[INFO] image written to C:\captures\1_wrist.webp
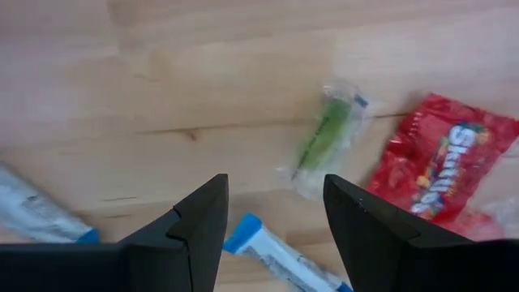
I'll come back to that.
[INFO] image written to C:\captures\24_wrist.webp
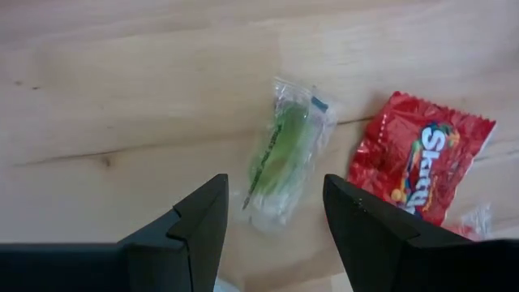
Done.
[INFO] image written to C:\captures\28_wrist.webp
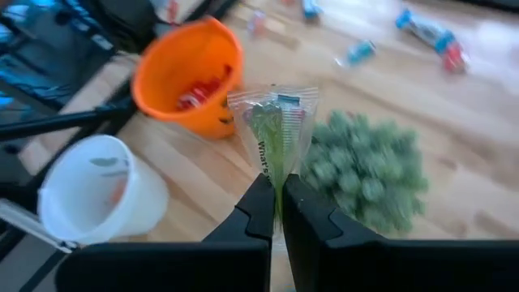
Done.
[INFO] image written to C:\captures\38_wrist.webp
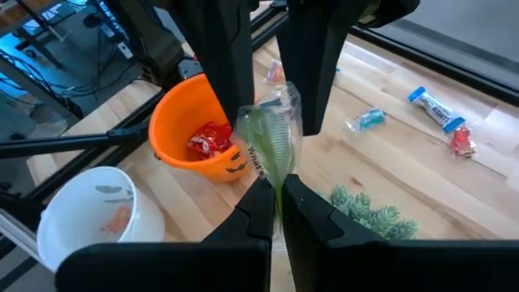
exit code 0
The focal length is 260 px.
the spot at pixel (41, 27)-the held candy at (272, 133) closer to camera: the held candy at (272, 133)
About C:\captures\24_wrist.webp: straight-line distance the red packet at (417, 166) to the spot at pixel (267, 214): 8 centimeters
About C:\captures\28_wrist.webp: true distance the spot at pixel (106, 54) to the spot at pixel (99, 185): 174 centimeters
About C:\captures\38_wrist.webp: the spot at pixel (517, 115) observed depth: 42 centimeters
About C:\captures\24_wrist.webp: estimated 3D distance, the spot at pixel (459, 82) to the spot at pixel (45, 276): 17 centimeters
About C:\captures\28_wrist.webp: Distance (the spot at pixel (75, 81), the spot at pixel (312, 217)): 220 centimeters
